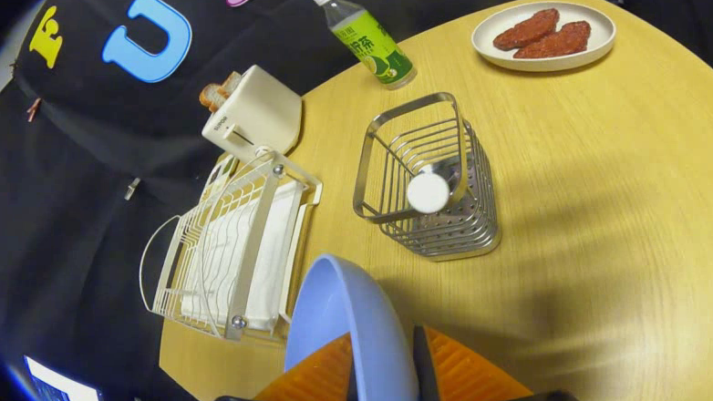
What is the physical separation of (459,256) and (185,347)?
60.0 centimetres

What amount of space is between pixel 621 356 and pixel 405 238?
0.601 feet

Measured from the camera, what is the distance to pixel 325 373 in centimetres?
9.4

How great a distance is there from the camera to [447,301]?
0.216m

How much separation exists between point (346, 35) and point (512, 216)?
1.079ft

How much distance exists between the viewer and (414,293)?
24.1 centimetres

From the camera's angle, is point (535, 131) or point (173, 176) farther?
point (173, 176)

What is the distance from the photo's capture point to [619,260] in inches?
5.38

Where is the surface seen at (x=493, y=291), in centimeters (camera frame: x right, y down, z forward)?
(10.0, 7.7, 19.4)

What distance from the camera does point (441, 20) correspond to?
522 millimetres

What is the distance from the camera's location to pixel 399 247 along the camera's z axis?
27.7cm

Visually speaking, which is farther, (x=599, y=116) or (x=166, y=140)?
(x=166, y=140)

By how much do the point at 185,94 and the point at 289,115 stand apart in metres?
0.452

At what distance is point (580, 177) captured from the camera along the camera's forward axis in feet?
0.605

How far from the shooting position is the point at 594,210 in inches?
6.50

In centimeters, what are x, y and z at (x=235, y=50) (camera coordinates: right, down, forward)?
(-31.0, -42.1, 60.5)

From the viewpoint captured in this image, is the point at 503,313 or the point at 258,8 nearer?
the point at 503,313

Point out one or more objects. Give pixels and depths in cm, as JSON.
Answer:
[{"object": "pale wood-grain counter", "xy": [625, 172], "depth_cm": 15.7}]
